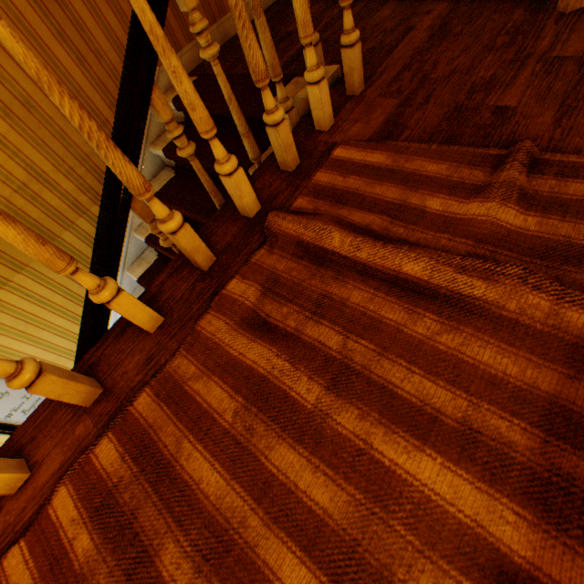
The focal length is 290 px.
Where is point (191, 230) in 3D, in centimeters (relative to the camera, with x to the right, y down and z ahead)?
(-40, -25, 116)

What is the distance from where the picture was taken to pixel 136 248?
2.99 meters

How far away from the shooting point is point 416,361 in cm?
83

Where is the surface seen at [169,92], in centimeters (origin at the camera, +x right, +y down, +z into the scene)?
(-111, -181, 265)

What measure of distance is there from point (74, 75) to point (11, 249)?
1.39m

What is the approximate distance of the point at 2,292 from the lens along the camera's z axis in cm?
229

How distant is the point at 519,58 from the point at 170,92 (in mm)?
2609

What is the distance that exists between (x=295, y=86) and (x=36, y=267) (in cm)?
248

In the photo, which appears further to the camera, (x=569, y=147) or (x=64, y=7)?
(x=64, y=7)

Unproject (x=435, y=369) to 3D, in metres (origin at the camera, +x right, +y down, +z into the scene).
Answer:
(0.40, 0.21, 0.81)

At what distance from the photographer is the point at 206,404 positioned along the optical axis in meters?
0.93

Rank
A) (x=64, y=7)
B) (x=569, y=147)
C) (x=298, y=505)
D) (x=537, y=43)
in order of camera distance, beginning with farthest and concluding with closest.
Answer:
(x=64, y=7) → (x=537, y=43) → (x=569, y=147) → (x=298, y=505)

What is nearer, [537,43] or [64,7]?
[537,43]

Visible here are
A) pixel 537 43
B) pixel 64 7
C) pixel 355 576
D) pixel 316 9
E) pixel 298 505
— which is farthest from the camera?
pixel 316 9

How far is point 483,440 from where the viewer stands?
0.69 metres

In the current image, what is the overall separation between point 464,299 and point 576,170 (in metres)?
0.65

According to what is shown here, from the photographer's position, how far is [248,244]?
4.32 ft

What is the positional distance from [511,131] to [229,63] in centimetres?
243

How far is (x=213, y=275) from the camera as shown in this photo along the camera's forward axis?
4.19 feet

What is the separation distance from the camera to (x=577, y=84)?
124 cm

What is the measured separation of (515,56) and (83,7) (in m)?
2.78

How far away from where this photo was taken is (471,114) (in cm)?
134

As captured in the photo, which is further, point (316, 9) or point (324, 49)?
point (316, 9)
